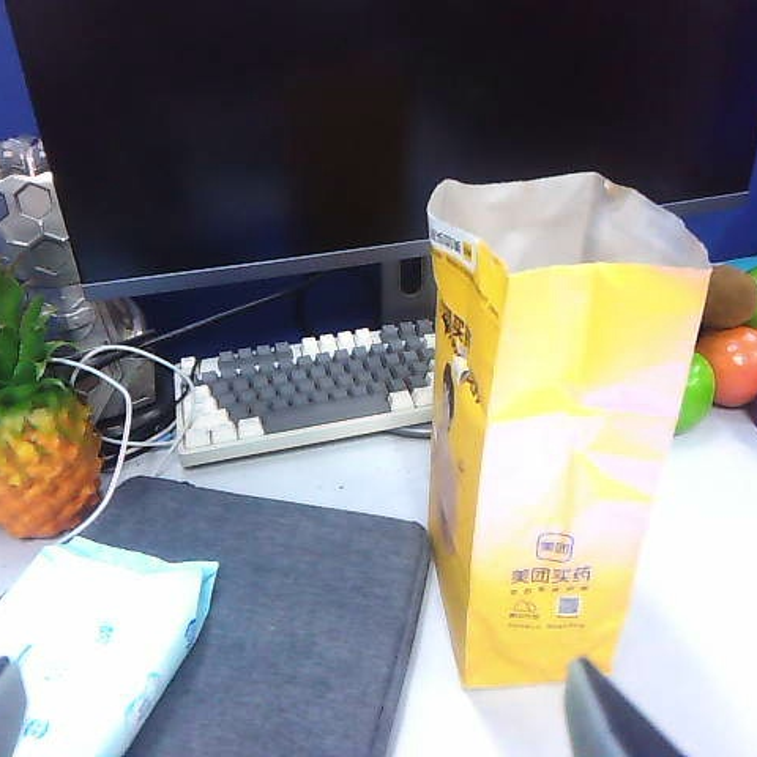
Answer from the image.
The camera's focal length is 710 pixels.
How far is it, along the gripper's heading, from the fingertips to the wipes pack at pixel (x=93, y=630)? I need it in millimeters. 239 mm
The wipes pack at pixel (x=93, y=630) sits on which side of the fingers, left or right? left
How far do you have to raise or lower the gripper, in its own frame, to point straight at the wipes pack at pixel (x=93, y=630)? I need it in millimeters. down by 261 mm
